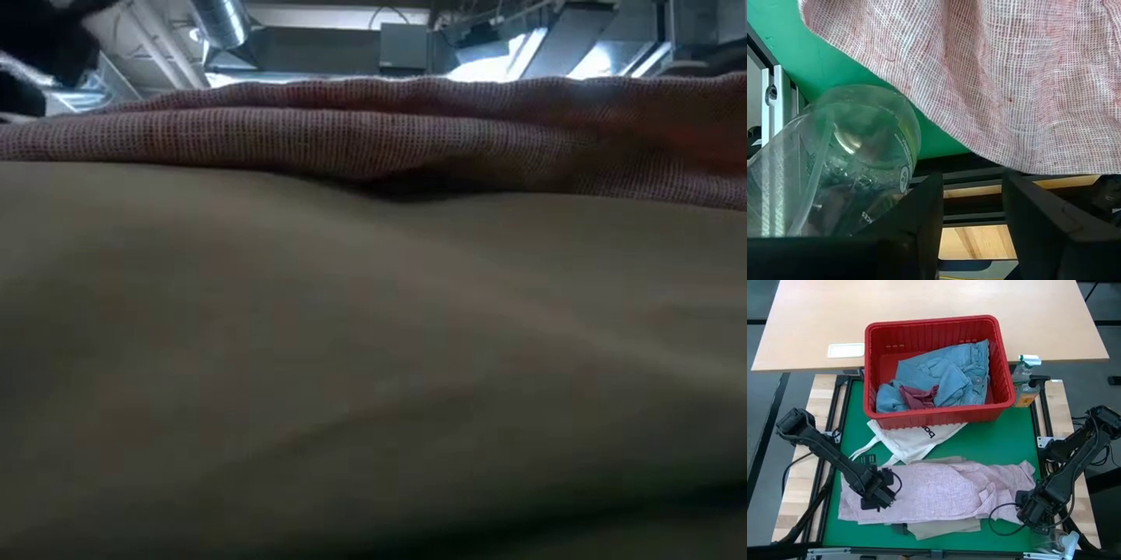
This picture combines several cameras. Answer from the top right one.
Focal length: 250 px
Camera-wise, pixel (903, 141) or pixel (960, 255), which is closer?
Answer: Pixel (903, 141)
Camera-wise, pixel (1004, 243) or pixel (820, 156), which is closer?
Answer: Pixel (820, 156)
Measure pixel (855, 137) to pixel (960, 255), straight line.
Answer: Around 22.6 cm
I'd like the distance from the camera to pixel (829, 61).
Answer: Around 16.9 cm
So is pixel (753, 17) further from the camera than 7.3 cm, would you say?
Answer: Yes
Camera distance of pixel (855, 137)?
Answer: Around 15.9 cm
